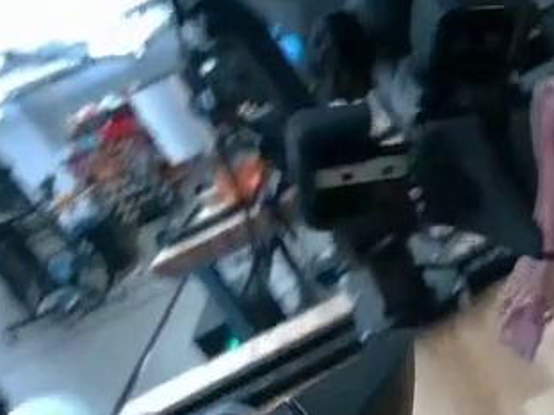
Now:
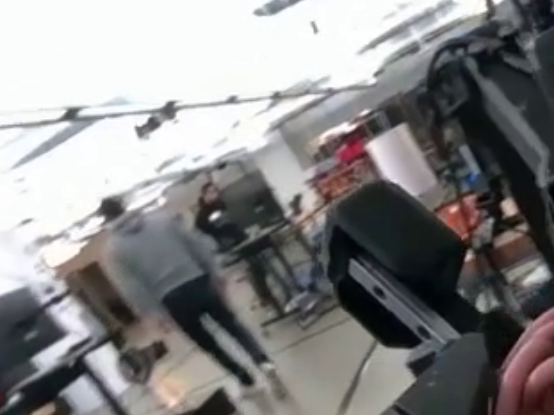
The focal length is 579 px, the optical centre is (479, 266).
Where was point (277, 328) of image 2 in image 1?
[29, 331]
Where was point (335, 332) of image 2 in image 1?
[111, 328]
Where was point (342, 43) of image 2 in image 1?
[102, 3]
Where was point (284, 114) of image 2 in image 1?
[25, 83]
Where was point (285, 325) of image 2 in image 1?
[41, 326]
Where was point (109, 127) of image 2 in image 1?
out of view
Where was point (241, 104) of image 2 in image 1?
out of view
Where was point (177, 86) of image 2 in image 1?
out of view
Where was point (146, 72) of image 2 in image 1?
out of view
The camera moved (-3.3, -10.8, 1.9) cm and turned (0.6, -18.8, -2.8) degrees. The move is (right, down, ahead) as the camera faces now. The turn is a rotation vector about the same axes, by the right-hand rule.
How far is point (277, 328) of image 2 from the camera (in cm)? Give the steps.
Same point in image 1: (29, 331)
Lens distortion: too large to triangulate
Depth by eye: about 581.4 cm
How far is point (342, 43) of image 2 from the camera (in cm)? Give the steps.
Same point in image 1: (102, 3)
Lens distortion: too large to triangulate
Depth by eye: about 493.2 cm
